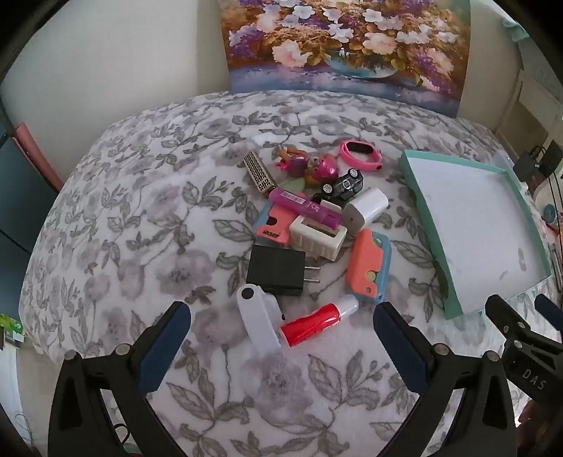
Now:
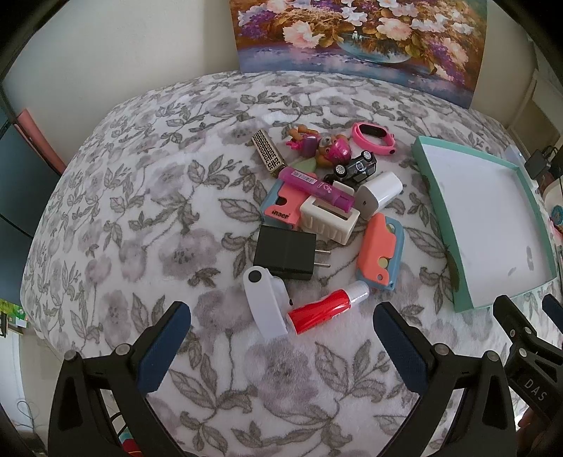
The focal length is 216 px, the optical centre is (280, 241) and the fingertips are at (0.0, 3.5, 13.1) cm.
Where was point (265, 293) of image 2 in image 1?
[258, 309]
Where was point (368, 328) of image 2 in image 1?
[359, 339]
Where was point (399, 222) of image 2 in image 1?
[387, 236]
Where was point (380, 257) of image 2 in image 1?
[368, 270]
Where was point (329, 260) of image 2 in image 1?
[319, 276]
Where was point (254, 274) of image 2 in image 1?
[246, 291]
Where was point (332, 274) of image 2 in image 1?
[322, 289]
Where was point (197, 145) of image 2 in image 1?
[191, 166]
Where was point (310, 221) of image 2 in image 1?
[300, 239]
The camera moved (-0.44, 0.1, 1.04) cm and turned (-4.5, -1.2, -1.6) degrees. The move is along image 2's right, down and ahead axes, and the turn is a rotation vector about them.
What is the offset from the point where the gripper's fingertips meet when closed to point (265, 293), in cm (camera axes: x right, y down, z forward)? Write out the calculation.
In image 1: (258, 309)
Lens distortion: small
Without the rotation = (258, 309) rotated by (4.5, 1.2, 1.6) degrees = (261, 290)
Shift in x = 261 - 265 = -4 px, too small to triangulate
Depth ≈ 14.6 cm
Right of the camera = (x - centre x) * depth / focal length = (265 - 280) * 14.6 / 216 = -1.0 cm
Down from the camera = (y - centre y) * depth / focal length = (293 - 241) * 14.6 / 216 = 3.5 cm
Offset = (right, down, depth) - fingertips = (-1.0, 3.5, 14.6) - (0.0, 3.5, 13.1) = (-1.0, 0.0, 1.5) cm
Between the fingers? maybe
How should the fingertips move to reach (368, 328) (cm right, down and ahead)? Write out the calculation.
In image 1: (359, 339)
Lens distortion: too large to triangulate
Depth ≈ 17.4 cm
Right of the camera ≈ 8.0 cm
Down from the camera ≈ 7.9 cm
Offset = (right, down, depth) - fingertips = (8.0, 7.9, 17.4) - (0.0, 3.5, 13.1) = (8.0, 4.4, 4.3) cm
Between the fingers? no
